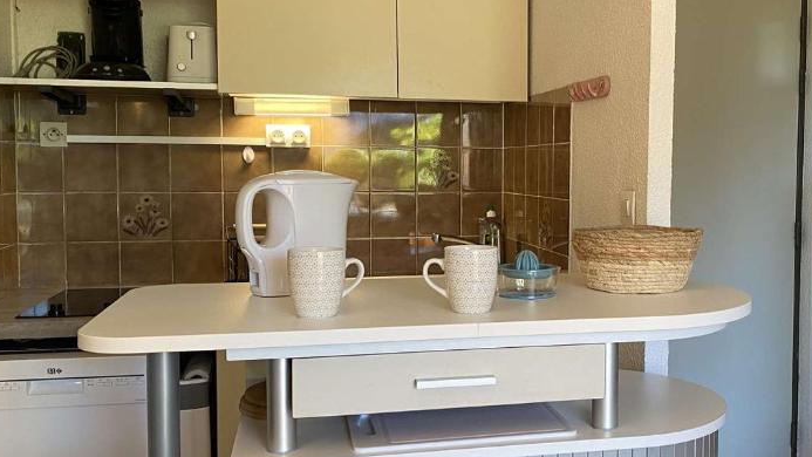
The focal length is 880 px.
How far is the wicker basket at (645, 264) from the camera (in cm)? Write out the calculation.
Edge pixels: (572, 254), (698, 254)
Actual span ≈ 25.5 cm
Span in pixels = 698 − 572 = 126 px
Depth = focal length × actual span / span in pixels = 880 × 25.5 / 126 = 178.1 cm
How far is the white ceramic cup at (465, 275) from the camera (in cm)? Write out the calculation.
Edge pixels: (422, 275), (498, 275)
Actual span ≈ 13.4 cm
Span in pixels = 498 − 422 = 76 px
Depth = focal length × actual span / span in pixels = 880 × 13.4 / 76 = 155.2 cm
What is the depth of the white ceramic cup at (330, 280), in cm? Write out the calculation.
Edge pixels: (288, 275), (365, 275)
Actual span ≈ 12.8 cm
Span in pixels = 365 − 288 = 77 px
Depth = focal length × actual span / span in pixels = 880 × 12.8 / 77 = 146.3 cm
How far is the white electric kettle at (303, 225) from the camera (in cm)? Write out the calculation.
Edge pixels: (286, 171), (286, 296)
Actual span ≈ 23.5 cm
Span in pixels = 296 − 171 = 125 px
Depth = focal length × actual span / span in pixels = 880 × 23.5 / 125 = 165.4 cm
